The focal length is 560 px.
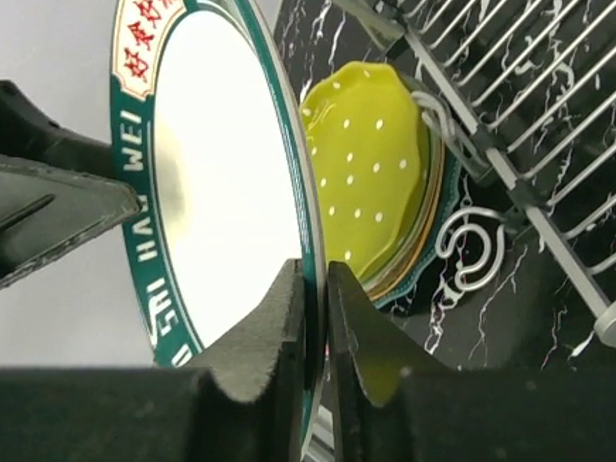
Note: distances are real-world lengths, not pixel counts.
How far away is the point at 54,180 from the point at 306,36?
1.554 feet

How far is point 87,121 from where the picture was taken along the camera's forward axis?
27.32 inches

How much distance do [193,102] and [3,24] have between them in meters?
0.532

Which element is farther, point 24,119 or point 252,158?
point 24,119

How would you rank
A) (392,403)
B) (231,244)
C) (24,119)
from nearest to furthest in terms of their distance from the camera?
(392,403) → (231,244) → (24,119)

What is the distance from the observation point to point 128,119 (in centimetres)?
26.7

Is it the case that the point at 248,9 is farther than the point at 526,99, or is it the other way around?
the point at 526,99

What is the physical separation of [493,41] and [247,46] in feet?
1.030

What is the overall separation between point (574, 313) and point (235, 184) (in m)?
0.235

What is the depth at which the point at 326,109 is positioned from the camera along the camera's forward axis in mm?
497

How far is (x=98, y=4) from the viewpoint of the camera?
674 mm

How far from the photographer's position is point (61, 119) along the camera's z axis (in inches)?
26.68

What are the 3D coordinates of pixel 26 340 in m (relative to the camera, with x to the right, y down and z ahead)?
(-0.352, 0.137, 0.706)

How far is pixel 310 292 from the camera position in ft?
0.425

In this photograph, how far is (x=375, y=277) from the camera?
1.330 ft

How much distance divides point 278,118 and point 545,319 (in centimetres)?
28.4

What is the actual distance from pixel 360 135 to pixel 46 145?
0.248m

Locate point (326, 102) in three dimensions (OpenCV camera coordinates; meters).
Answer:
(0.017, -0.116, 0.496)

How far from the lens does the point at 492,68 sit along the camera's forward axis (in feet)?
1.376

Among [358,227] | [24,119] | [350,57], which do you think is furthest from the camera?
[350,57]

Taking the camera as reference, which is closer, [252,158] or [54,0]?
[252,158]

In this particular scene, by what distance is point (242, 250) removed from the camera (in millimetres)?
216

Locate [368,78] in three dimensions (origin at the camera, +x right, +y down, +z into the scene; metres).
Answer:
(0.050, -0.126, 0.450)
